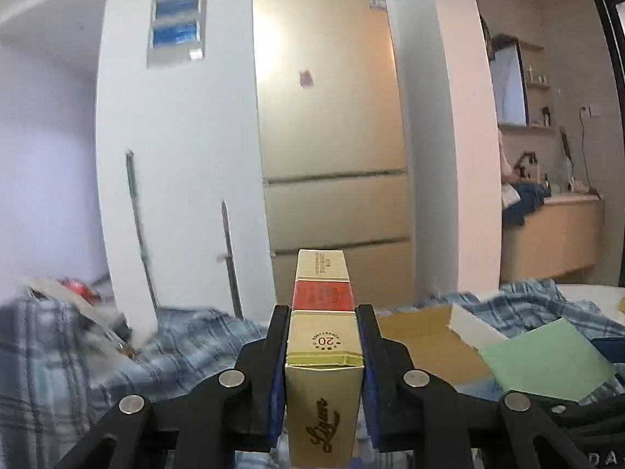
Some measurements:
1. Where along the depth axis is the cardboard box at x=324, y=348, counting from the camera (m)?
About 0.094 metres from the camera.
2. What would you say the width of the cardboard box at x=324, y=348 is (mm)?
That'd be about 22 millimetres.
